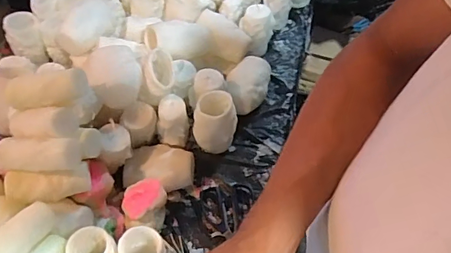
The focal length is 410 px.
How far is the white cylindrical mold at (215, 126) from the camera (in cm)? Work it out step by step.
Edges: (215, 90), (215, 154)
Actual size ≈ 11.6 cm
Size in pixels = 154 - 90 = 64 px
Depth = focal length * actual size / size in pixels = 410 * 11.6 / 64 = 74.3 cm
